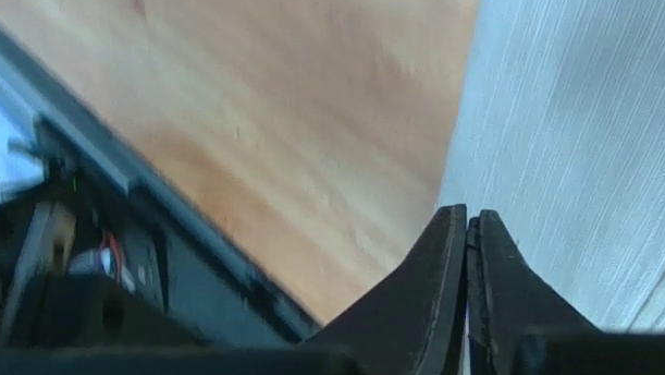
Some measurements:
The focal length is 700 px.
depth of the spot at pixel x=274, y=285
about 42.4 cm

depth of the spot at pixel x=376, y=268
about 31.1 cm

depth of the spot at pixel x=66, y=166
about 59.5 cm

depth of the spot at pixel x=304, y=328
about 41.4 cm

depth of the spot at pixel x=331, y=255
about 33.9 cm

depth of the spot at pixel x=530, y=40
about 19.4 cm

